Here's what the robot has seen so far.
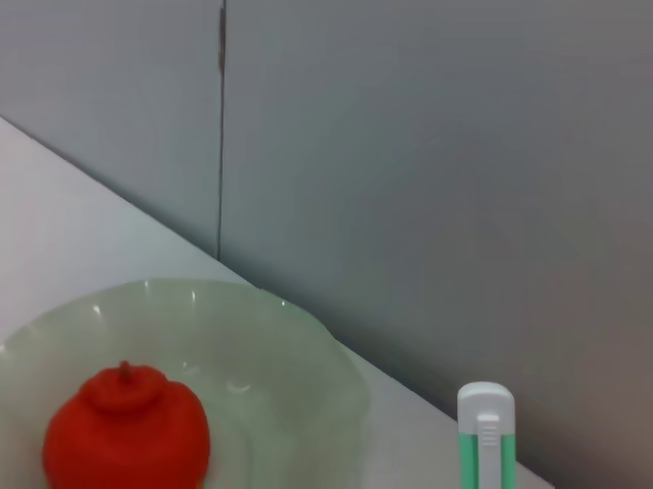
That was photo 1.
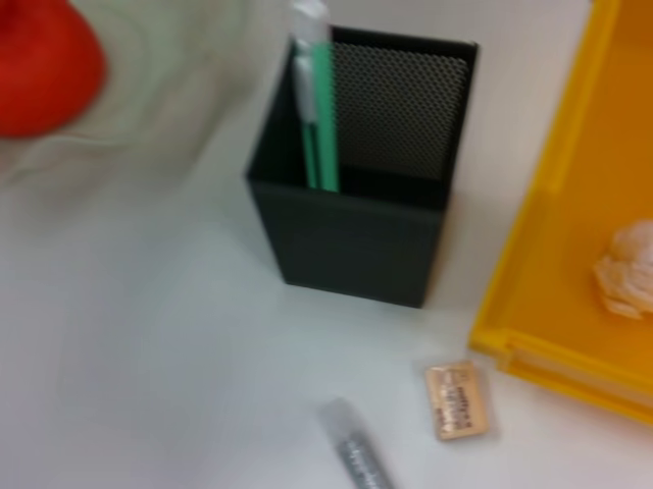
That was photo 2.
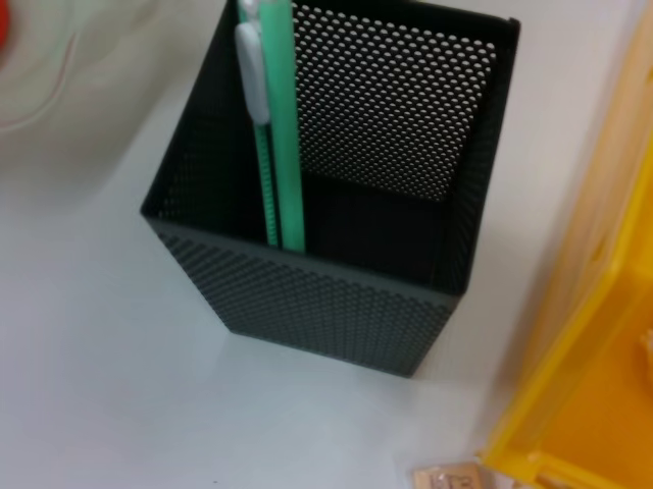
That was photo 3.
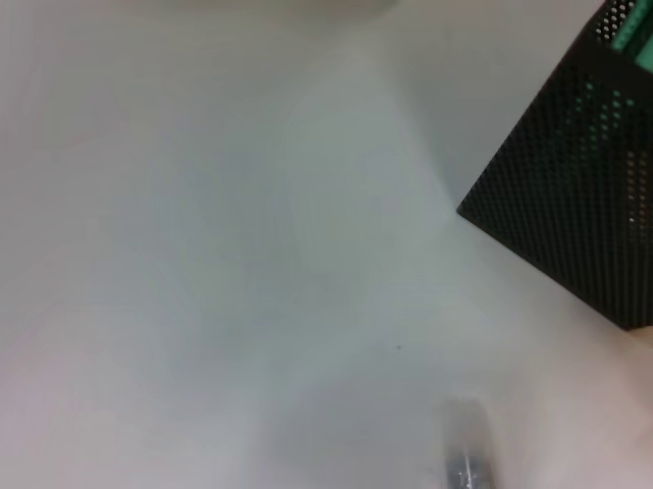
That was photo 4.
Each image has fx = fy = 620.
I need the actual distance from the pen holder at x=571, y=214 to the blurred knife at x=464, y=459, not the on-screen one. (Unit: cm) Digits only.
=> 9
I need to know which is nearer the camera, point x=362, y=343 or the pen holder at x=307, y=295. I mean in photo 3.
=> pen holder at x=307, y=295
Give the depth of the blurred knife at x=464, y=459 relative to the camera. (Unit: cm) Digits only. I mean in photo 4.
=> 20
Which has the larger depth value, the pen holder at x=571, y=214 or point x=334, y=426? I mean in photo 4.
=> point x=334, y=426
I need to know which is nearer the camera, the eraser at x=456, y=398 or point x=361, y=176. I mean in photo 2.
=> eraser at x=456, y=398
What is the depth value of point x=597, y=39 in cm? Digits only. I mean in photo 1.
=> 30
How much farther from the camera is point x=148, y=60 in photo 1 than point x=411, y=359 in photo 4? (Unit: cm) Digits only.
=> 31
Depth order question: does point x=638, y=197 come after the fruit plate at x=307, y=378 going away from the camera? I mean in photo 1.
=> No
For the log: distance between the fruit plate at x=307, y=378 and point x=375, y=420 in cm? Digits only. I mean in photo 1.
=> 6
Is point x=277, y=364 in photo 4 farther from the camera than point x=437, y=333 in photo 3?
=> Yes
